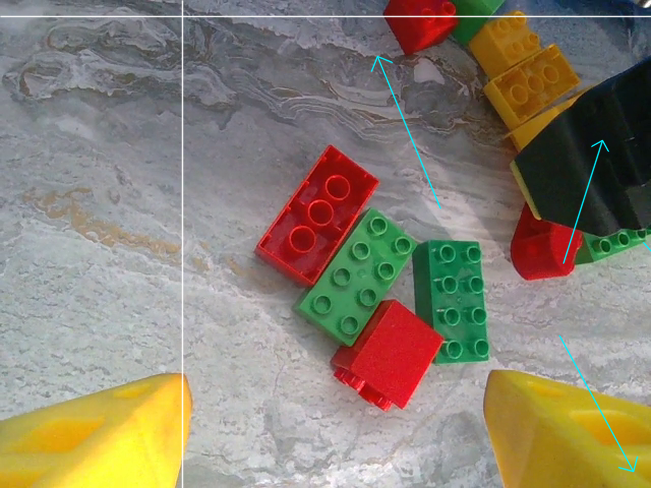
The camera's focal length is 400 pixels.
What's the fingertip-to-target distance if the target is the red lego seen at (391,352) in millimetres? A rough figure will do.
92 mm

